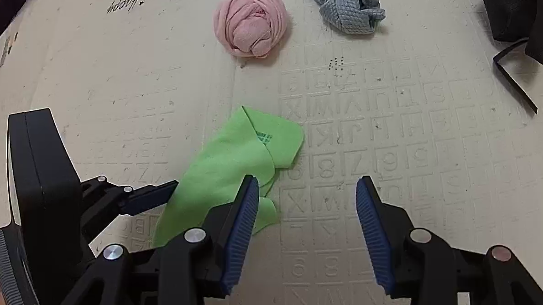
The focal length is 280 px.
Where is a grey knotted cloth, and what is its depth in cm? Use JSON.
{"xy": [344, 5], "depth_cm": 22.5}
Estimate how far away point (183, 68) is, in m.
0.268
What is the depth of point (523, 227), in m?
0.159
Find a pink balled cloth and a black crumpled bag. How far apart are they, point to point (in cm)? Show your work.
Pink balled cloth: at (253, 28), depth ≈ 22.5 cm
Black crumpled bag: at (522, 7), depth ≈ 17.0 cm
Offset in the image plane ≈ 22.4 cm
Depth offset = 22.5 − 17.0 = 5.5 cm
Total distance = √(offset in the image plane² + depth offset²) = √(22.4² + 5.5²) = 23.1 cm
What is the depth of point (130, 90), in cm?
27.3
